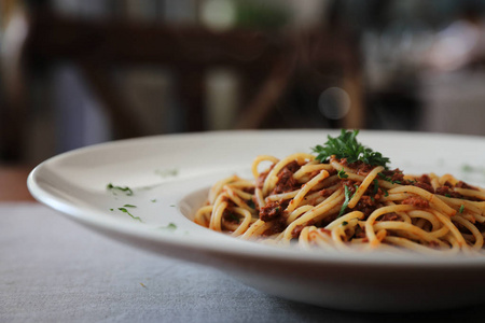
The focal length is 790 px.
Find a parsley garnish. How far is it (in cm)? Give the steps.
Pixel: (349, 150)
Opposite edges: (314, 148), (388, 158)
Size in pixels = sqrt((388 - 314)^2 + (158 - 148)^2) = 75 px
Physical size ≈ 3.8 cm
Depth = focal length * physical size / size in pixels = 790 * 3.8 / 75 = 40.0 cm
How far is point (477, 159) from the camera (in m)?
0.492
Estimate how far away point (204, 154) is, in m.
0.503
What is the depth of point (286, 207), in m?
0.400
